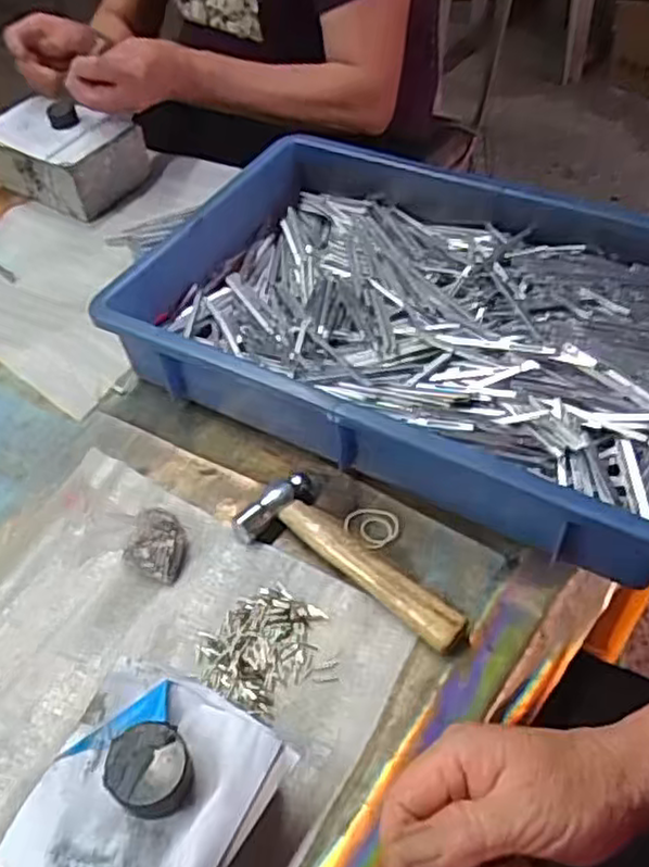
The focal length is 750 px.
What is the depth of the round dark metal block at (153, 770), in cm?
35.1
